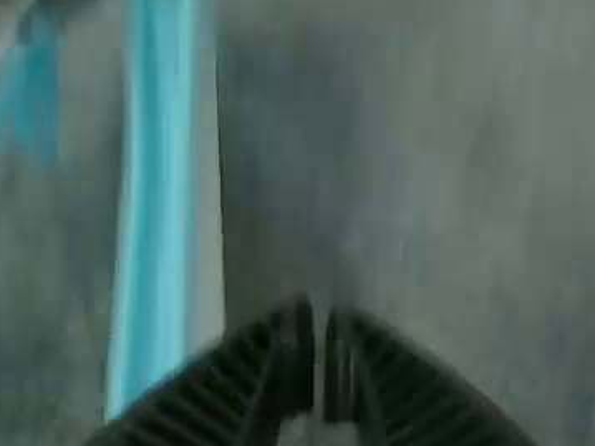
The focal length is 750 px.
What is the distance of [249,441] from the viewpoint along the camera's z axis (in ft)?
0.34

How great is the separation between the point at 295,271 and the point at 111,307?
82 millimetres

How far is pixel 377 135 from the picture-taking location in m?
0.38

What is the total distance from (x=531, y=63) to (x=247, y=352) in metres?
0.33

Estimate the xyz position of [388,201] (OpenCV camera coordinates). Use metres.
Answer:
(0.045, -0.011, 0.367)

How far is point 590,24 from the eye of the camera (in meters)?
0.42

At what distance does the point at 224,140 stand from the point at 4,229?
104mm

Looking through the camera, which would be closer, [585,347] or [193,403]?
[193,403]

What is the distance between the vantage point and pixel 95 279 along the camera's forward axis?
1.113ft

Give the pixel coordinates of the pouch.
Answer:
(161, 189)

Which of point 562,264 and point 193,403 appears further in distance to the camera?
point 562,264

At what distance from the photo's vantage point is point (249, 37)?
39.0cm

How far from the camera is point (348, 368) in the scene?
11.9 centimetres

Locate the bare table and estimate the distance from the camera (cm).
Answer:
(575, 189), 38.2 cm

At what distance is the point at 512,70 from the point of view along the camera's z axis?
1.322ft

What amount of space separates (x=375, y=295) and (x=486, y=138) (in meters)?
0.11

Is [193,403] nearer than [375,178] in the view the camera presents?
Yes

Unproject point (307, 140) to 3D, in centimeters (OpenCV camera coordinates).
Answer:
(0.5, -4.1, 37.3)

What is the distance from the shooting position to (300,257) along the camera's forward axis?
1.155 ft
